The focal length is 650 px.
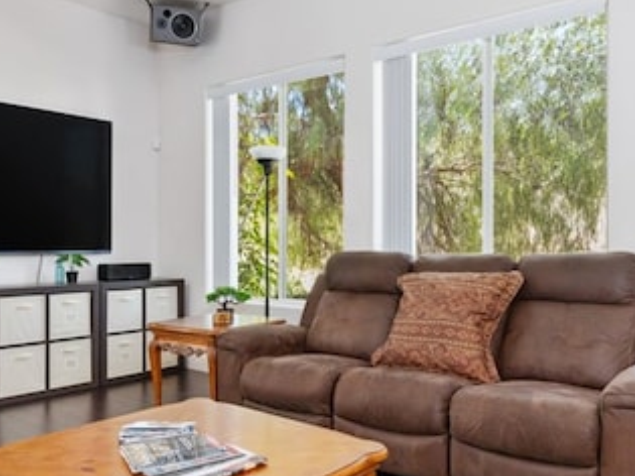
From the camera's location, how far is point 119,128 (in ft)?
17.8

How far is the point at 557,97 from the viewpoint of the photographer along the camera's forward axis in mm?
3581

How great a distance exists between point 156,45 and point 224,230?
69.6 inches

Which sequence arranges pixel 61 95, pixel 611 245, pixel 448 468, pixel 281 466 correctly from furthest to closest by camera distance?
pixel 61 95
pixel 611 245
pixel 448 468
pixel 281 466

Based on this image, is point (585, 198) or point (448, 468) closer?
point (448, 468)

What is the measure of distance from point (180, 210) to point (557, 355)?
11.7ft

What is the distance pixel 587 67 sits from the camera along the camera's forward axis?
344 centimetres

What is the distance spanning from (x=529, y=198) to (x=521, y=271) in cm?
72

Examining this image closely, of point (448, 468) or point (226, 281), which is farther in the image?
point (226, 281)

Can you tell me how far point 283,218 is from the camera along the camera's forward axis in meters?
4.93

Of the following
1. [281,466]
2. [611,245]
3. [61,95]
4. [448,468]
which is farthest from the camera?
[61,95]

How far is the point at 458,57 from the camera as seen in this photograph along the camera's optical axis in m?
3.97

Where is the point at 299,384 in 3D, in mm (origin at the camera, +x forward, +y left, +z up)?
(3018, 84, -676)

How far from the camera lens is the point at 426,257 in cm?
348

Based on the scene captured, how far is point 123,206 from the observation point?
5.44m

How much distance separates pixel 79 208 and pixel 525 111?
3.38m

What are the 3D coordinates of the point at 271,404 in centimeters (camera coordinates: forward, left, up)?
(313, 22, -80)

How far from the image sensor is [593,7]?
131 inches

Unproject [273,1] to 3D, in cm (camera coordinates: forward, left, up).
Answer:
(483, 33, 176)

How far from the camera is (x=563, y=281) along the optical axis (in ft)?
9.76

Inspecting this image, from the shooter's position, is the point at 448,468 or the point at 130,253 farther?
the point at 130,253

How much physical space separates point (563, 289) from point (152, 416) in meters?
1.87

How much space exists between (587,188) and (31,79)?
3.94 m
